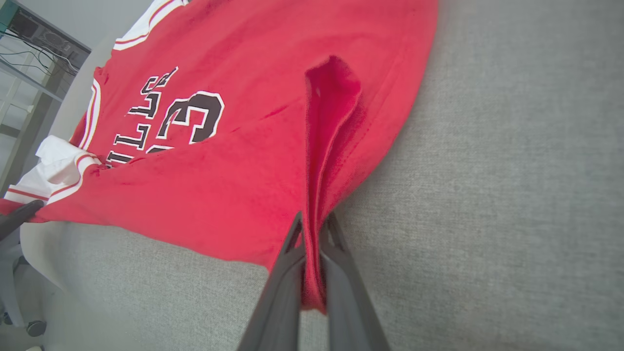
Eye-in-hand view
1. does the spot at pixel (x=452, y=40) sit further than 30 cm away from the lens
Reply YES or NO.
NO
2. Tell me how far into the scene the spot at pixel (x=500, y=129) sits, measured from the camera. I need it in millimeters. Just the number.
101
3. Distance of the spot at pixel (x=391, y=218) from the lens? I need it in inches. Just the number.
4.4
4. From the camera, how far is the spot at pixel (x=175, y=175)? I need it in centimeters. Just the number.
17.6
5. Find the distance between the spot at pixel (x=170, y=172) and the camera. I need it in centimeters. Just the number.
17.9
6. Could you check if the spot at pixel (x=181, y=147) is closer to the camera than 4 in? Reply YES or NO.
NO
